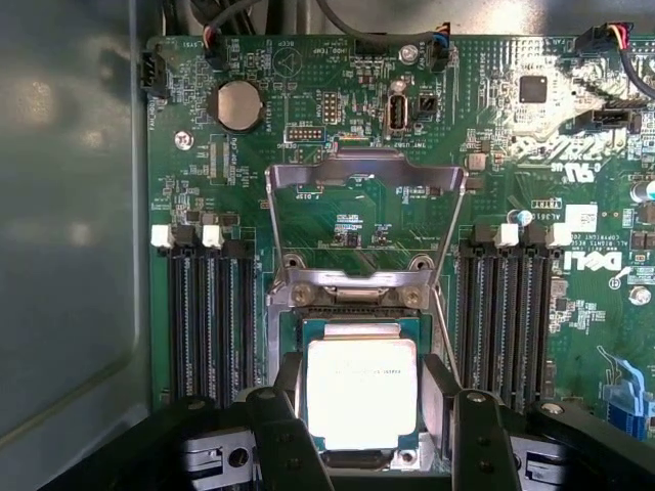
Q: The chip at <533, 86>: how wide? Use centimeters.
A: 1.1 centimeters.
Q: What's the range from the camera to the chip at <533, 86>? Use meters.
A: 0.164 meters.
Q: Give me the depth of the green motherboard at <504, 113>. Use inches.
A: 6.5 inches.
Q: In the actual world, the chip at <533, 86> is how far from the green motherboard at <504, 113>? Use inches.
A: 0.6 inches.
